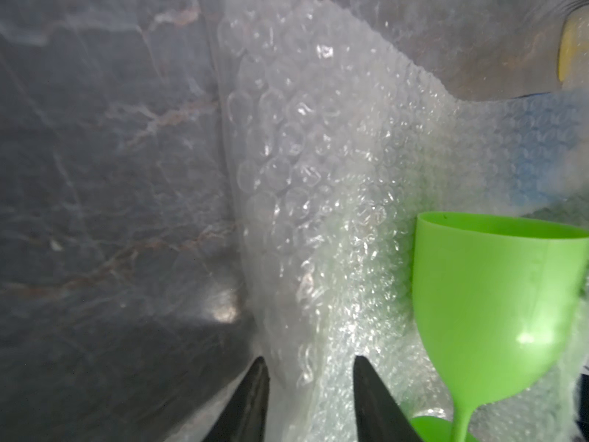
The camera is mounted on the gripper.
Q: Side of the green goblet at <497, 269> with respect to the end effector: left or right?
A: right
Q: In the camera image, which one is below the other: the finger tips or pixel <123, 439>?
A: pixel <123, 439>
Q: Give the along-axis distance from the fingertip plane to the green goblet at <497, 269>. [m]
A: 0.031
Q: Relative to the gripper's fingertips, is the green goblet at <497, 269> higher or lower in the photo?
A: higher
